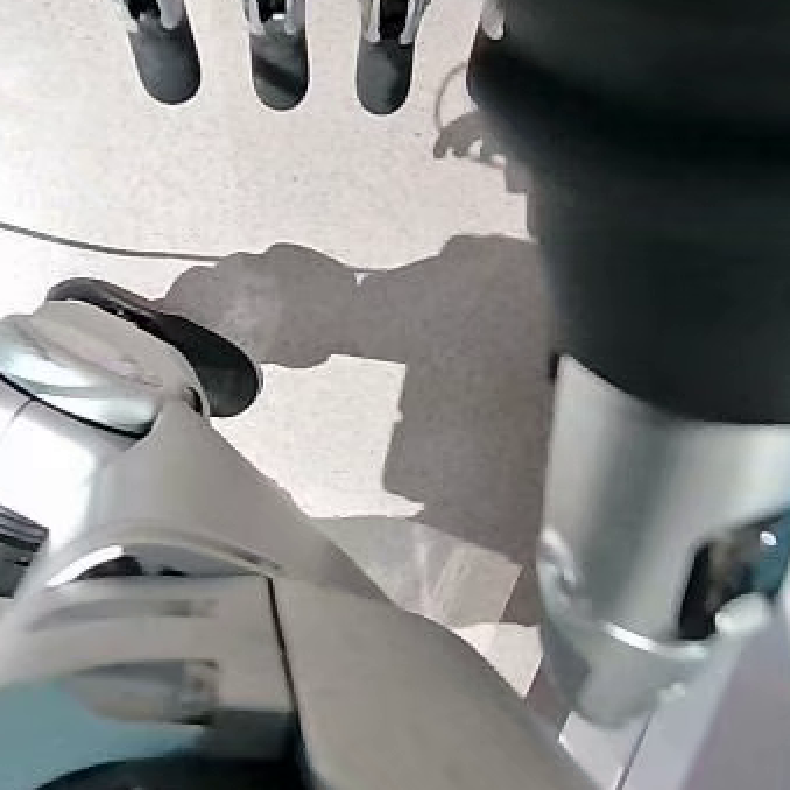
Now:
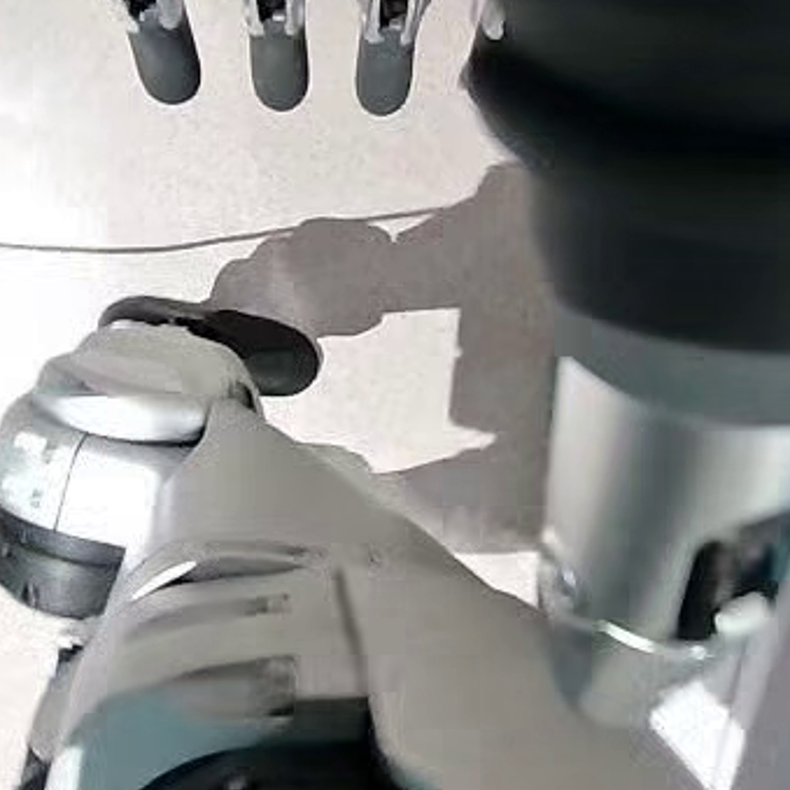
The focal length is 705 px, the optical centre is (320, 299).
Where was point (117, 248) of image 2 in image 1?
[76, 240]
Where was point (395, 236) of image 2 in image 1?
[358, 275]
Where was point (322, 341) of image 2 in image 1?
[266, 367]
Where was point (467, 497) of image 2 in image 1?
[390, 555]
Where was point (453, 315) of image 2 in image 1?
[400, 367]
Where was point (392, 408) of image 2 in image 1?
[327, 445]
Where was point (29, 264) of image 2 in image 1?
out of view
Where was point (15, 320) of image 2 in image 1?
out of view
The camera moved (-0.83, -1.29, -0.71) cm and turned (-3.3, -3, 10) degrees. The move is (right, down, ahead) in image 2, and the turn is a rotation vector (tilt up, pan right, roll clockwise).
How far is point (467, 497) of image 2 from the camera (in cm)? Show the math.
Same point in image 1: (390, 555)
Lens distortion: small
With the camera's turn undone = (390, 555) rotated by (3.3, 3, -10) degrees = (465, 493)
Shift in y = 493 - 497 = -4 px, too small to triangulate
Depth by eye ≈ 72.2 cm
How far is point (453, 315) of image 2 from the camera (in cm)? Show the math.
Same point in image 1: (400, 367)
Lens distortion: small
With the camera's turn undone = (400, 367) rotated by (3.3, 3, -10) degrees = (444, 309)
Shift in x = 444 - 453 = -9 px, too small to triangulate
Depth by eye ≈ 69.9 cm
